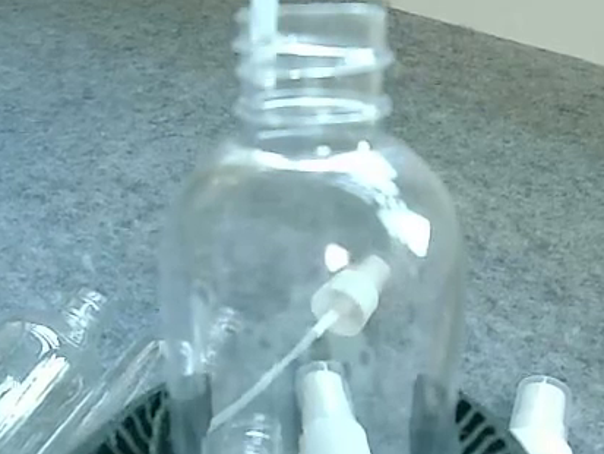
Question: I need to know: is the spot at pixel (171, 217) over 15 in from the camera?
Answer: no

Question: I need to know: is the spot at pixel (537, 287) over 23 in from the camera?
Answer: no

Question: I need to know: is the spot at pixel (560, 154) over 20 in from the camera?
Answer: no

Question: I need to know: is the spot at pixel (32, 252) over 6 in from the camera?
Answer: yes

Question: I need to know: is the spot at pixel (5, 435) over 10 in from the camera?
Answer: no

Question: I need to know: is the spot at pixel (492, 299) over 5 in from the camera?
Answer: yes

